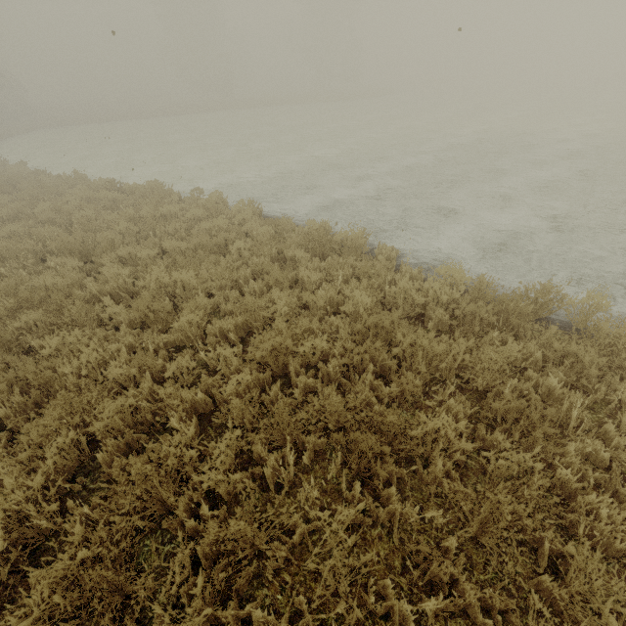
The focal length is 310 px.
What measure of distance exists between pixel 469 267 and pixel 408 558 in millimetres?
5584

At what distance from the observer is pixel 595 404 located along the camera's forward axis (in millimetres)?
3762

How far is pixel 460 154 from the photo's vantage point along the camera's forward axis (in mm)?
14734

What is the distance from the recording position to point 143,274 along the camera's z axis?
6.33m

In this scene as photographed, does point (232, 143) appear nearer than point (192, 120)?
Yes

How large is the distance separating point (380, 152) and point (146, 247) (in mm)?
13586

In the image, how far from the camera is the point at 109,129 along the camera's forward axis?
34844 mm

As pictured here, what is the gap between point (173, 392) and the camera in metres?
3.72

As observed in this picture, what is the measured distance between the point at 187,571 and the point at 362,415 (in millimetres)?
2049

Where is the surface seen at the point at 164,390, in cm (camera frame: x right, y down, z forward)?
(-175, 92, 369)

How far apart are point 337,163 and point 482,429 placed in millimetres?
14318

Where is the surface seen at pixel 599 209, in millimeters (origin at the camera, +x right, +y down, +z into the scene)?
(7962, -2872, 8711)

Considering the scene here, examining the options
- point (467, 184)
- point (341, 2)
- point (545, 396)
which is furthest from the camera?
point (341, 2)

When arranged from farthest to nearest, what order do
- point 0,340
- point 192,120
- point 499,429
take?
point 192,120 > point 0,340 > point 499,429

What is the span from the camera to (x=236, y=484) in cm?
315

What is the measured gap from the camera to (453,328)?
499 cm

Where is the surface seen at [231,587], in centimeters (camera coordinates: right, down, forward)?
(-68, 230, 262)

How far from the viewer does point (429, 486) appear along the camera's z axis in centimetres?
307

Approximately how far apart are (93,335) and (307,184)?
971 centimetres

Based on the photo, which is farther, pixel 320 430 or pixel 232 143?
pixel 232 143

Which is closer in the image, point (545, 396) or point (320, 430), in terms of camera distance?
point (320, 430)
